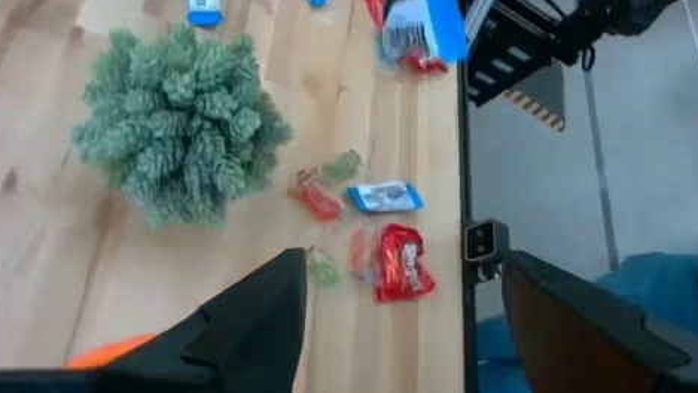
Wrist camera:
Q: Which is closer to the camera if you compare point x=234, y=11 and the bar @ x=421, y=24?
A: The closer one is the bar @ x=421, y=24.
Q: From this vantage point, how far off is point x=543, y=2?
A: Roughly 33.8 inches from the viewpoint.
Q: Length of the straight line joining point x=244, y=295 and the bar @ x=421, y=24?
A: Somewhere around 6.9 inches.
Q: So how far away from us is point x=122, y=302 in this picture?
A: It's roughly 14.7 inches from the lens.
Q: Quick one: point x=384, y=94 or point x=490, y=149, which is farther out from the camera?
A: My answer is point x=490, y=149.
